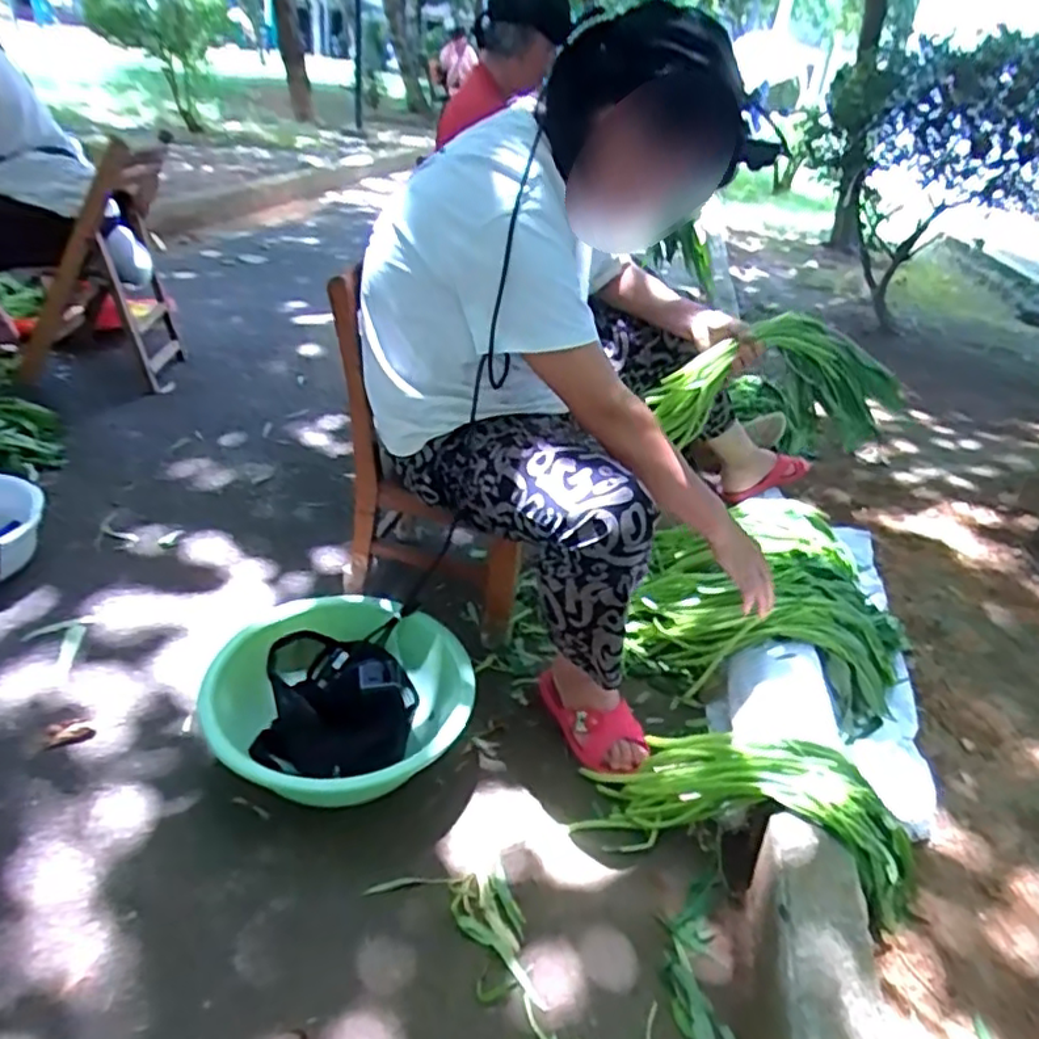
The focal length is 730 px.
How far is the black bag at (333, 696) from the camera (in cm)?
102.6
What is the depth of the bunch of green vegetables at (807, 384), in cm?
117.0
